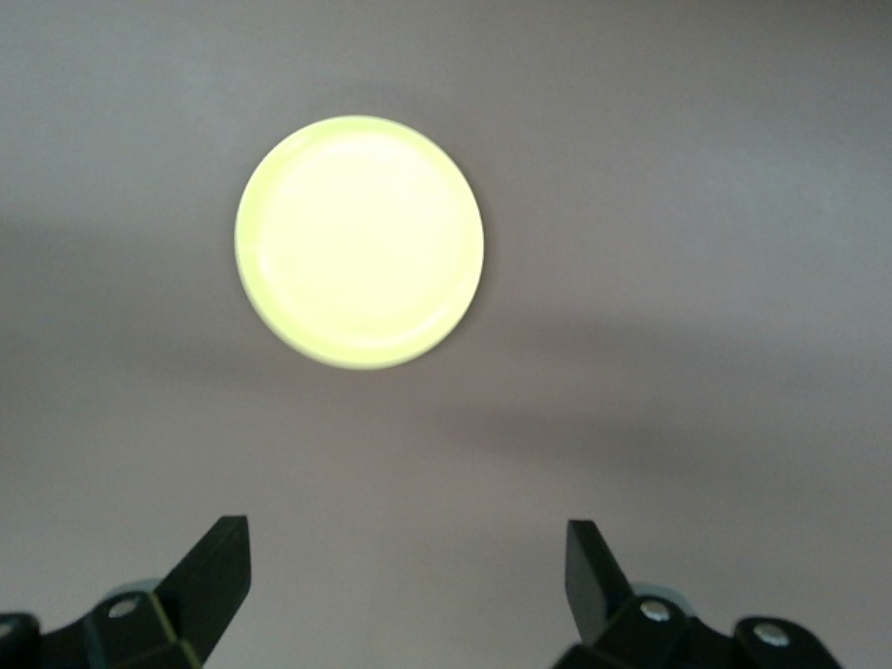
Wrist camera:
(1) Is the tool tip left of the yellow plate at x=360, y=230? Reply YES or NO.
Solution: NO
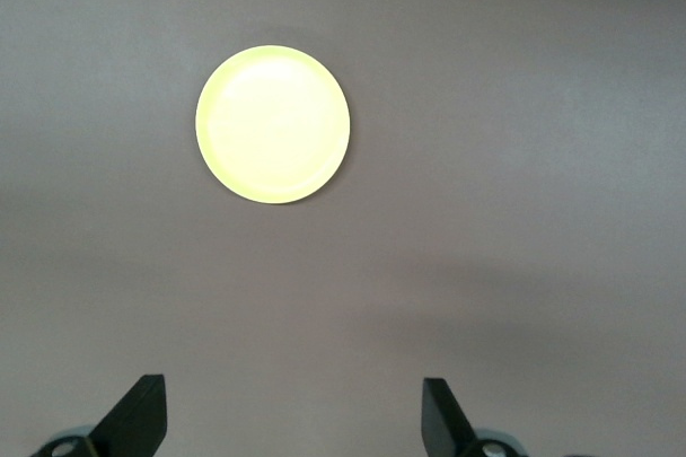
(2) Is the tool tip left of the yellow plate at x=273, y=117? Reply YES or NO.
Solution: NO
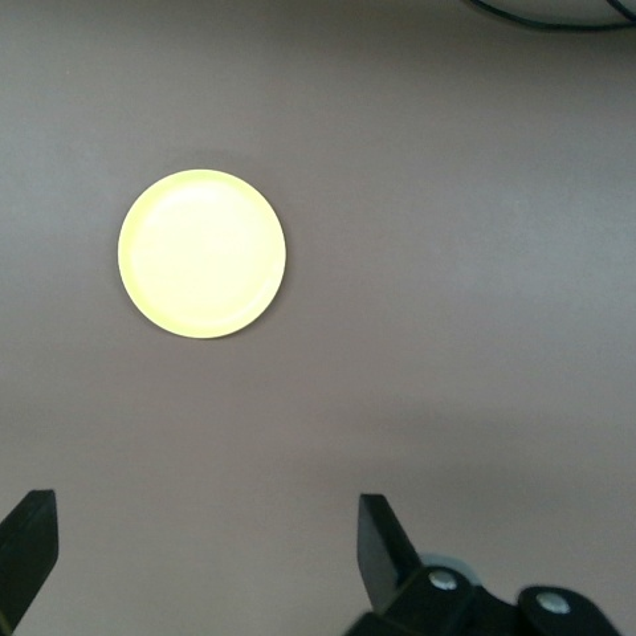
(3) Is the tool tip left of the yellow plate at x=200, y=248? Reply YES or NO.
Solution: NO
